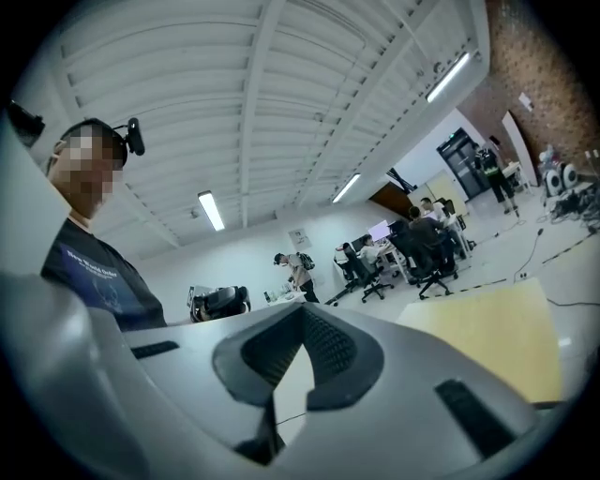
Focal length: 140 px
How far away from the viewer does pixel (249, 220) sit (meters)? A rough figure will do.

3.71 meters

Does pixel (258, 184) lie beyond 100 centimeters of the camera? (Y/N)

Y

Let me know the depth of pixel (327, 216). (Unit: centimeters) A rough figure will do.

464 centimeters

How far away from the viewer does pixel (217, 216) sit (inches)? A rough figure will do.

87 inches

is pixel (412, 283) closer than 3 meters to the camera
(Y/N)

Y

